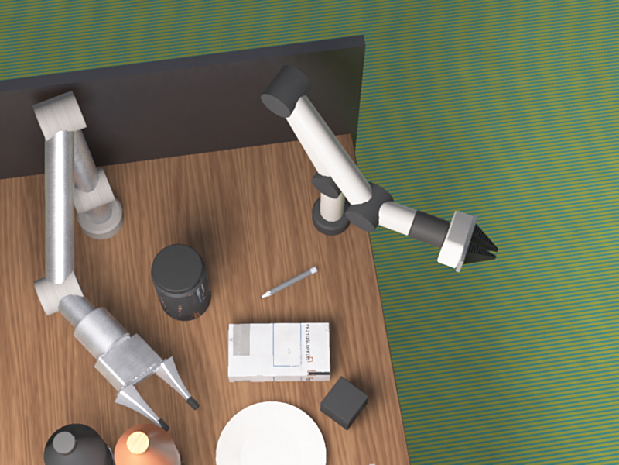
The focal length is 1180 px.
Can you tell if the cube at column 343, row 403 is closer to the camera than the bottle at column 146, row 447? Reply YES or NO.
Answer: NO.
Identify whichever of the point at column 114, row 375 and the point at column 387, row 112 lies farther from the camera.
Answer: The point at column 387, row 112.
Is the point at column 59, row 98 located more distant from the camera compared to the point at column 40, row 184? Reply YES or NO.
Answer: NO.
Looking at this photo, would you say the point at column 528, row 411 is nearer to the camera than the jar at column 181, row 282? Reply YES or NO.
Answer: NO.
